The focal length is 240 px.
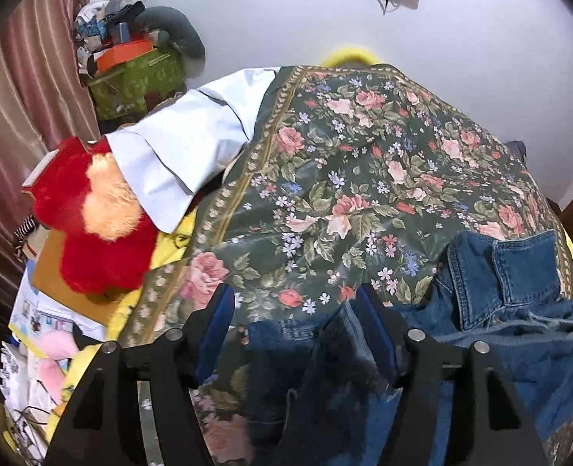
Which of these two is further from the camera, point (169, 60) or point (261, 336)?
point (169, 60)

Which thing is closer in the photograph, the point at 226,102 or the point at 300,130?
the point at 300,130

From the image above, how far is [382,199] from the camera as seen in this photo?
32.2 centimetres

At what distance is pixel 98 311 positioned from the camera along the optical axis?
283 millimetres

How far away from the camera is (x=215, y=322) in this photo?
90 millimetres

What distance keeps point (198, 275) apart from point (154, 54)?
1.296 metres

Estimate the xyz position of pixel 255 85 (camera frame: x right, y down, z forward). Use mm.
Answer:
(-72, -323, 449)

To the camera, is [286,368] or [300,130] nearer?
[286,368]

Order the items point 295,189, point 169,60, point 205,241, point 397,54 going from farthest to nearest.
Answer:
point 169,60 → point 397,54 → point 295,189 → point 205,241

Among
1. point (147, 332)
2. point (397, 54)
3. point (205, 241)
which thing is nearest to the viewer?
point (147, 332)

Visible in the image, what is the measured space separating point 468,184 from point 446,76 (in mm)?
1035

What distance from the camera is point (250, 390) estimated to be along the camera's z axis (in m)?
0.175

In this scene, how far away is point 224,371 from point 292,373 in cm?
6.3

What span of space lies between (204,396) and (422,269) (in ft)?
0.834

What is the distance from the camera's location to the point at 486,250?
0.192 metres

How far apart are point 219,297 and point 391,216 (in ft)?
0.757

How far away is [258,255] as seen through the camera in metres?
0.243

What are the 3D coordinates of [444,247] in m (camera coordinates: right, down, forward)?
(0.180, 0.018, 0.228)

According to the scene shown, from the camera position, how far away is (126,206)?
284 mm

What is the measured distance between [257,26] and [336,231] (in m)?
1.257

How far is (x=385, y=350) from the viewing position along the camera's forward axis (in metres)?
0.073

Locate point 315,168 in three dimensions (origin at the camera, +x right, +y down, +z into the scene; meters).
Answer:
(0.042, -0.094, 0.336)

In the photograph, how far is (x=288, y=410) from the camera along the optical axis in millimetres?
162
